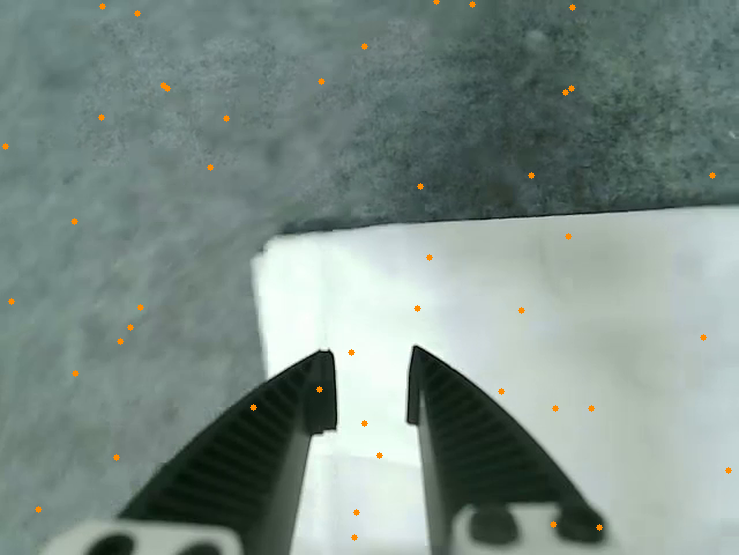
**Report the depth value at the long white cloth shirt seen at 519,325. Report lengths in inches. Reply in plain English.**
The z-distance from the camera to the long white cloth shirt seen at 519,325 is 7.6 in.

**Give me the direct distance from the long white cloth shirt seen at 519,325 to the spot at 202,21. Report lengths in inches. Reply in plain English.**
As the crow flies, the long white cloth shirt seen at 519,325 to the spot at 202,21 is 6.3 in.

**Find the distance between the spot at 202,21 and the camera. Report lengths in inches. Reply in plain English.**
The z-distance from the camera to the spot at 202,21 is 7.4 in.

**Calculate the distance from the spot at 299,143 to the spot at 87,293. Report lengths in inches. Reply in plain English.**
Going straight from the spot at 299,143 to the spot at 87,293 covers 3.9 in.

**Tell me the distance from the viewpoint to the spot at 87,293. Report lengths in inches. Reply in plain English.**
From the viewpoint of this photo, the spot at 87,293 is 7.9 in away.

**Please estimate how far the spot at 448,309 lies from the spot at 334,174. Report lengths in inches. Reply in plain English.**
Going straight from the spot at 448,309 to the spot at 334,174 covers 2.6 in.

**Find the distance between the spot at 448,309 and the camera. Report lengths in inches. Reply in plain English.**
Measured from the camera, the spot at 448,309 is 7.7 in away.

